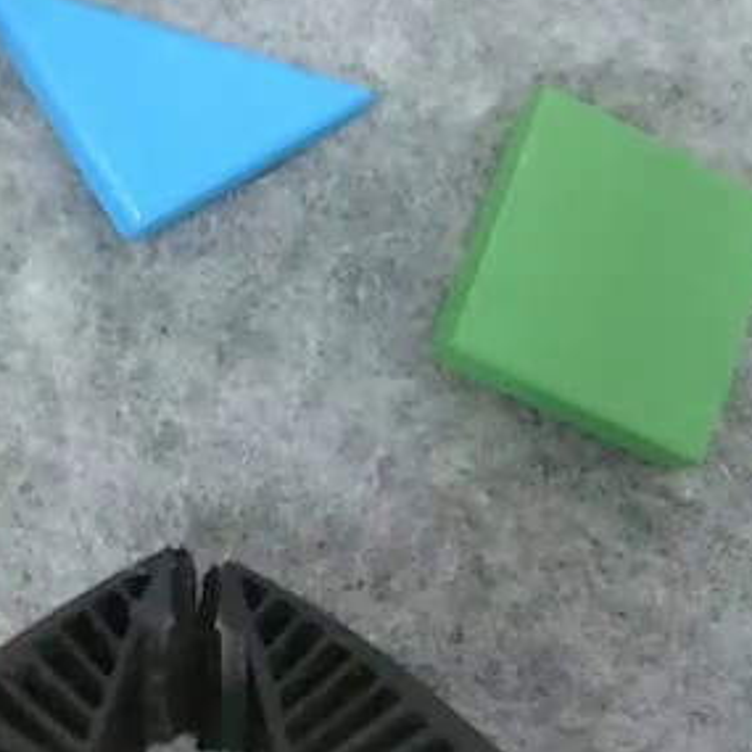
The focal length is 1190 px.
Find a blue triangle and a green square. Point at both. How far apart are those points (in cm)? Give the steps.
Blue triangle: at (159, 112), depth ≈ 13.6 cm
Green square: at (613, 273), depth ≈ 14.3 cm
Gap in the image plane ≈ 5.6 cm
Depth gap = 14.3 - 13.6 = 0.7 cm
Total distance = √(gap in the image plane² + depth gap²) = √(5.6² + 0.7²) = 5.6 cm
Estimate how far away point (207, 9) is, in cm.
14.7
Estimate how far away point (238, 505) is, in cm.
14.1
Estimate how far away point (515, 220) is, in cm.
14.1
